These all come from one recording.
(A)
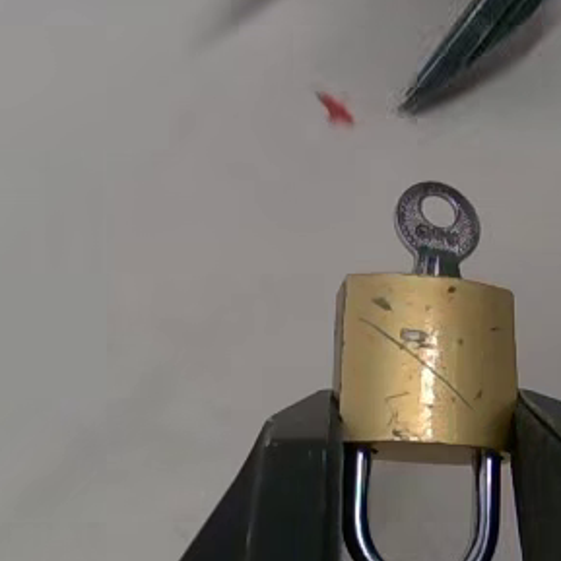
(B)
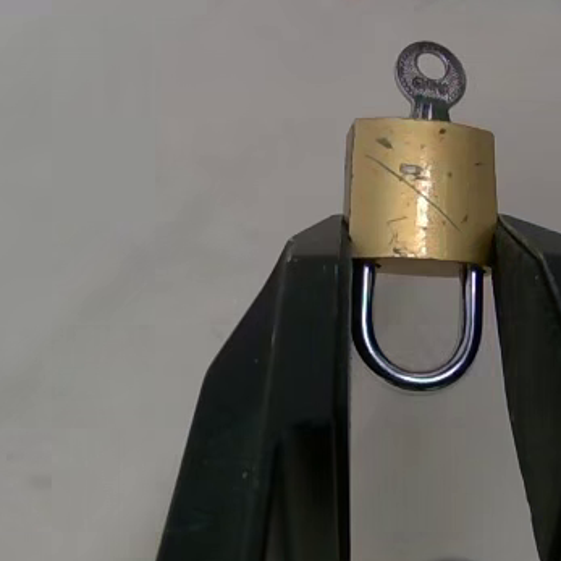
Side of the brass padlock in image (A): right.
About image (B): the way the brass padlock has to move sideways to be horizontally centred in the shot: left.
